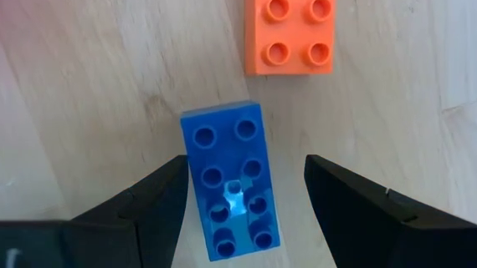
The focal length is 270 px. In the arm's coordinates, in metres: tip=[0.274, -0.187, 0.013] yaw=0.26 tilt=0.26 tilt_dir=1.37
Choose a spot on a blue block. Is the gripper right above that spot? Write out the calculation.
Blue block: pixel (228, 179)
Going straight down, the gripper lands at: (246, 165)
Offset right in the picture ≈ -0.008 m
Offset up in the picture ≈ -0.004 m
Picture right, in the arm's axes = (cos(yaw), sin(yaw)) = (cos(0.26), sin(0.26)) = (0.966, 0.257)
Picture up, in the arm's axes = (-sin(yaw), cos(yaw)) = (-0.257, 0.966)
Move = offset right · picture right + offset up · picture up = -0.008 · (0.966, 0.257) + (-0.004) · (-0.257, 0.966) = (-0.007, -0.006) m
Goal = tip + move = (0.274, -0.187) + (-0.007, -0.006) = (0.267, -0.193) m
Length of the move = √((-0.007)² + (-0.006)²) = 0.009 m
Lined up (within 0.02 m)? 0.009 < 0.02, so yes
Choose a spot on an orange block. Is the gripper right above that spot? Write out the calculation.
Orange block: pixel (288, 18)
Going straight down, the gripper lands at: (246, 165)
Offset right in the picture ≈ 0.013 m
Offset up in the picture ≈ 0.056 m
Picture right, in the arm's axes = (cos(yaw), sin(yaw)) = (cos(0.26), sin(0.26)) = (0.966, 0.257)
Picture up, in the arm's axes = (-sin(yaw), cos(yaw)) = (-0.257, 0.966)
Move = offset right · picture right + offset up · picture up = 0.013 · (0.966, 0.257) + 0.056 · (-0.257, 0.966) = (-0.002, 0.057) m
Goal = tip + move = (0.274, -0.187) + (-0.002, 0.057) = (0.272, -0.130) m
Length of the move = √((-0.002)² + 0.057²) = 0.057 m
Lined up (within 0.02 m)? 0.057 ≥ 0.02, so no
